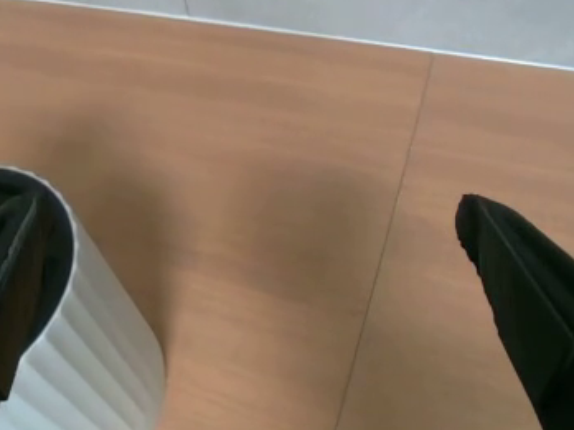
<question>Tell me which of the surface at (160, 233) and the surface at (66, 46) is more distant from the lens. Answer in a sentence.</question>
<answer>Of the surface at (160, 233) and the surface at (66, 46), the one farther from the camera is the surface at (66, 46).</answer>
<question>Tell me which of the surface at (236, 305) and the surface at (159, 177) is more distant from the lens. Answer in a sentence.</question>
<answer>Of the surface at (236, 305) and the surface at (159, 177), the one farther from the camera is the surface at (159, 177).</answer>
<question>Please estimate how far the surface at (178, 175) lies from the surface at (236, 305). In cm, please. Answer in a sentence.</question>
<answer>The 3D distance between the surface at (178, 175) and the surface at (236, 305) comes to 17.0 cm.</answer>
